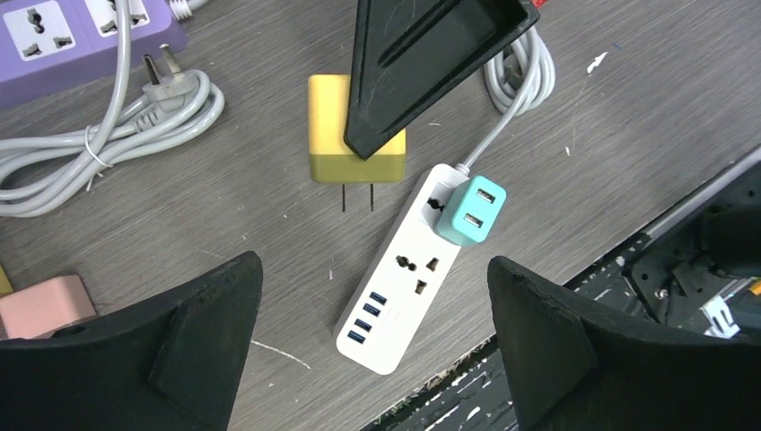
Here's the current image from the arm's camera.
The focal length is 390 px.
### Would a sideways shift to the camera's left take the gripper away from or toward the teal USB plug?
away from

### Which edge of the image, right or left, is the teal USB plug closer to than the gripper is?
right

